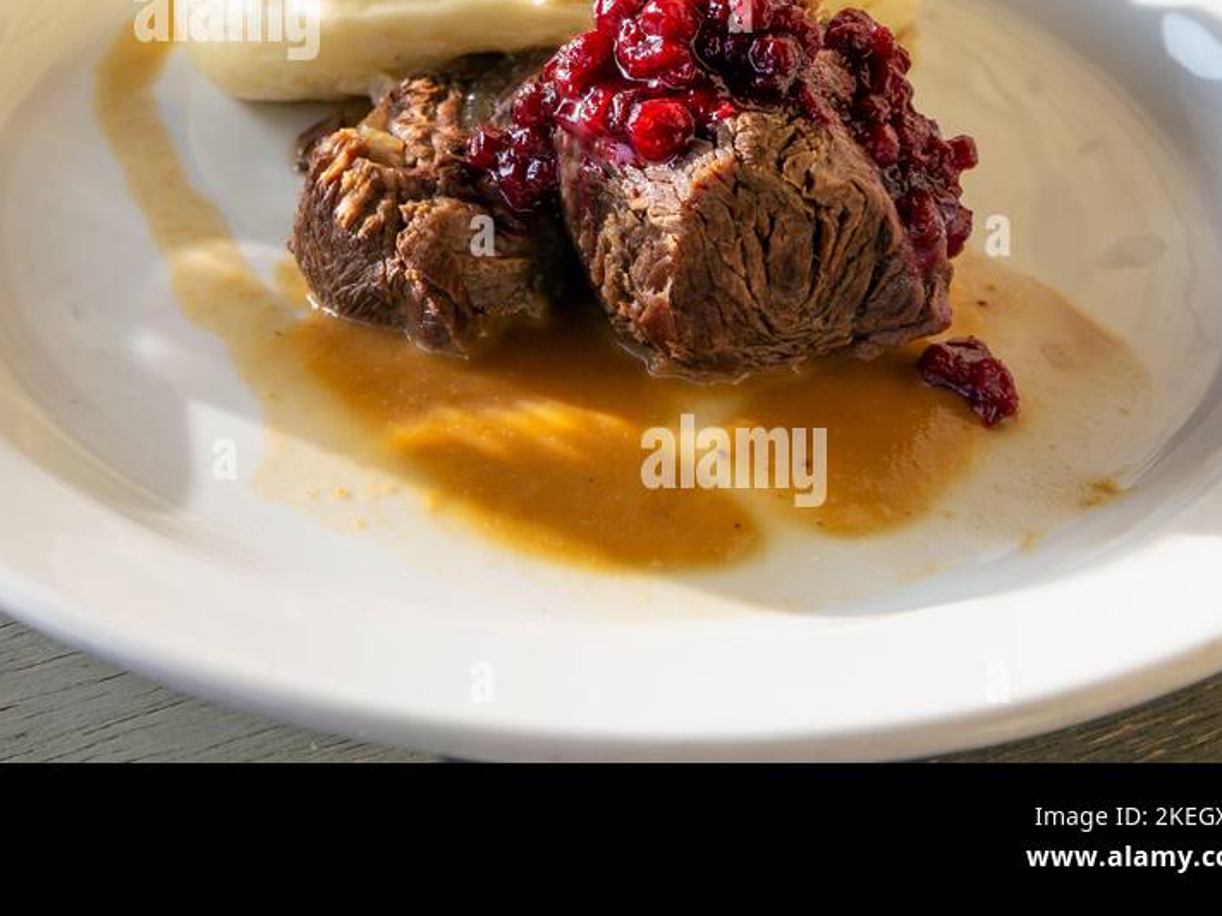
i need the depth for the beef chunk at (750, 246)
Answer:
515 millimetres
